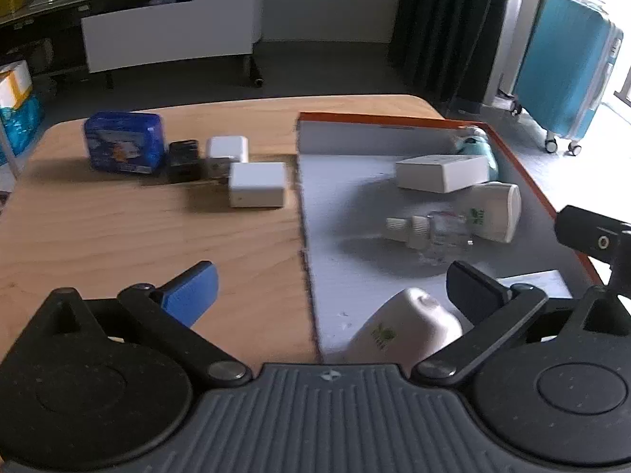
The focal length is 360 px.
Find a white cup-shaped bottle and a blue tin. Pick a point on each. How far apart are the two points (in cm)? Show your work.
White cup-shaped bottle: pixel (497, 210), depth ≈ 25.4 cm
Blue tin: pixel (124, 142), depth ≈ 27.6 cm
Offset across the image ≈ 31.3 cm
Depth offset = 27.6 − 25.4 = 2.2 cm
Total distance = √(offset across the image² + depth offset²) = √(31.3² + 2.2²) = 31.4 cm
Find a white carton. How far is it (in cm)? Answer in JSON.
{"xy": [442, 172], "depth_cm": 26.3}
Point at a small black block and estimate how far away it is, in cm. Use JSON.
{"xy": [185, 159], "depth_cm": 29.5}
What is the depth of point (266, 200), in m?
0.282
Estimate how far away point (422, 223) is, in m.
0.256
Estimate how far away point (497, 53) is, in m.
1.054
